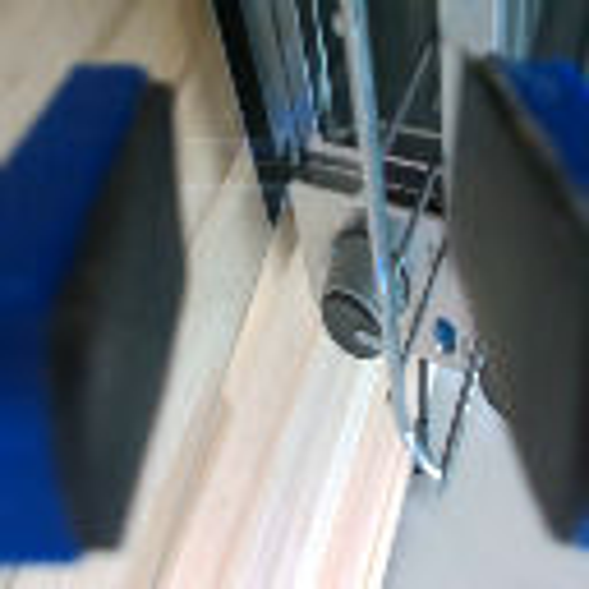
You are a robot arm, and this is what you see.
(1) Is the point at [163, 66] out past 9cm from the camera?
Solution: yes
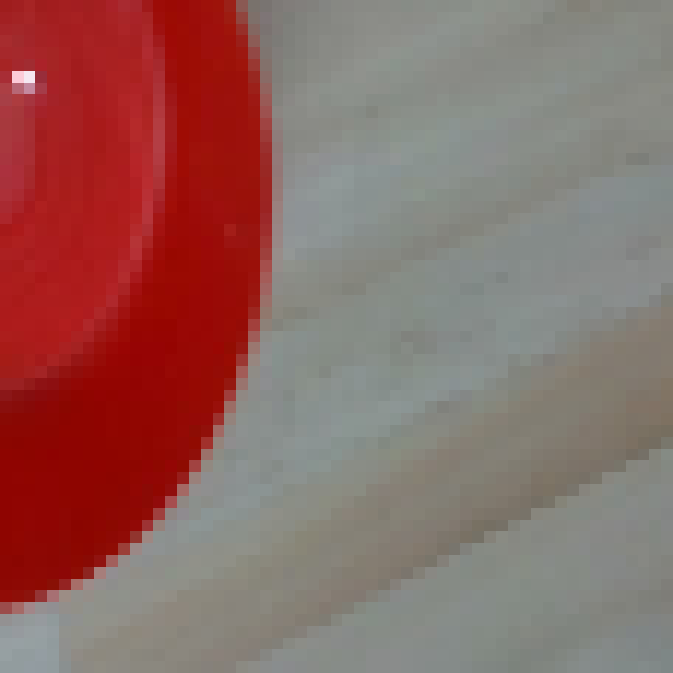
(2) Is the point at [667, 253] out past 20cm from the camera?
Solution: yes
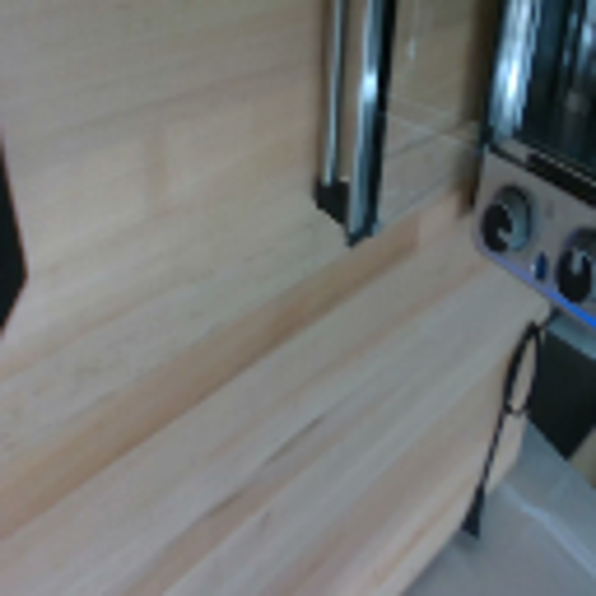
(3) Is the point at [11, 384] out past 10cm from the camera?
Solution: yes
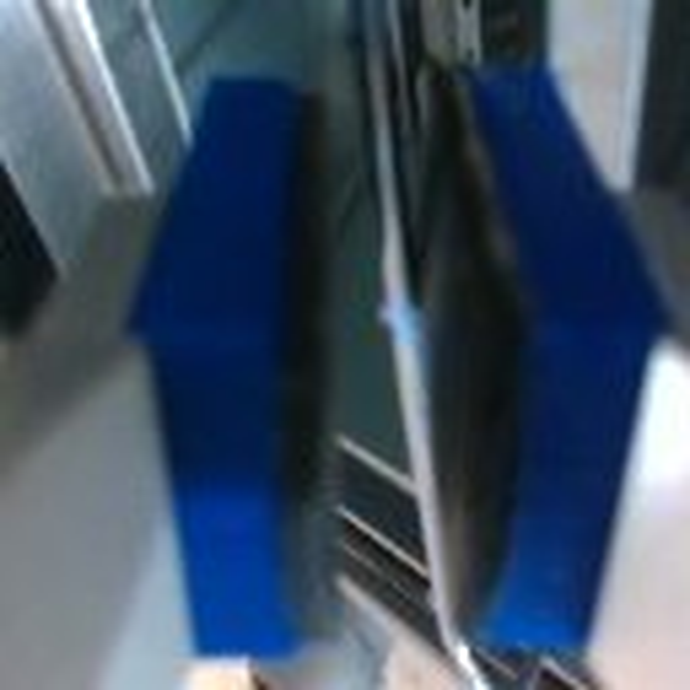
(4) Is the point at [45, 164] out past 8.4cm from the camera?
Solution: yes
